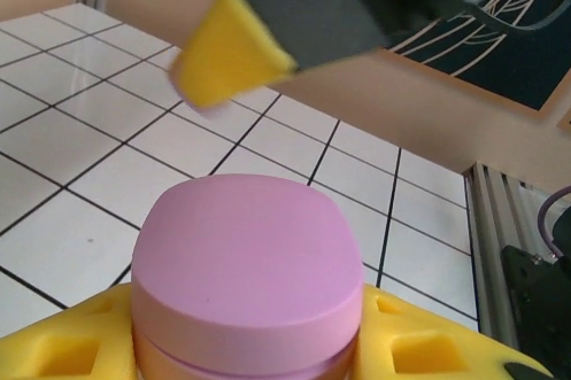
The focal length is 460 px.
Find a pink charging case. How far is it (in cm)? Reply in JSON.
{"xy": [248, 277], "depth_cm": 6.7}
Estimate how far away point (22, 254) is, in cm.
35.2
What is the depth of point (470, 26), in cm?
64.8
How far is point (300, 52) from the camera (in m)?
0.14
